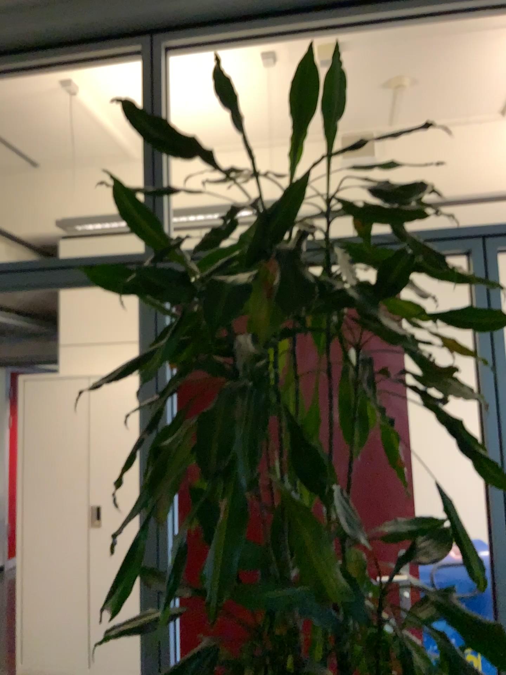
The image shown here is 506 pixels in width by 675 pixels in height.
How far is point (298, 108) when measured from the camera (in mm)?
1152

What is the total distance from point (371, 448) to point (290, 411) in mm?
1141

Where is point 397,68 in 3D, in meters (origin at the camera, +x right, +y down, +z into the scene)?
(0.86, -1.54, 3.33)

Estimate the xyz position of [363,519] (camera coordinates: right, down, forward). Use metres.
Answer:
(0.41, 0.69, 2.06)

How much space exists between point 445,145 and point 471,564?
3.47 m

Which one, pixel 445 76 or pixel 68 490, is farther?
pixel 68 490

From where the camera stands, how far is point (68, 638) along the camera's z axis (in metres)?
3.50

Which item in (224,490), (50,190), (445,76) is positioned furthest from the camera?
(50,190)

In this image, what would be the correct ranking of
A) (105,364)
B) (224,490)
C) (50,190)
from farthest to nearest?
1. (50,190)
2. (105,364)
3. (224,490)

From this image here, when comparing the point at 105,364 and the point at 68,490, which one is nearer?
the point at 68,490

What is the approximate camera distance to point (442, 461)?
12.1 ft

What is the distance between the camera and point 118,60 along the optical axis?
2.15 meters

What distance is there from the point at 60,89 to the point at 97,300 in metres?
1.57

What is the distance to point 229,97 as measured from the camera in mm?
1042

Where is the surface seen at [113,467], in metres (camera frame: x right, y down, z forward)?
(-0.87, 0.86, 3.55)

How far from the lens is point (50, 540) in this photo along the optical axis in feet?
11.9

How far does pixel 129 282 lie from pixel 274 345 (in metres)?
0.29

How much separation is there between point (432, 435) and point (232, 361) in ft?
10.2

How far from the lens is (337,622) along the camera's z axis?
109 centimetres

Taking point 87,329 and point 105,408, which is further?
point 87,329

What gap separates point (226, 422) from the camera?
856mm

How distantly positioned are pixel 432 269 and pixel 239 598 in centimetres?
68

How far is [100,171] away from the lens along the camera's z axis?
13.9ft
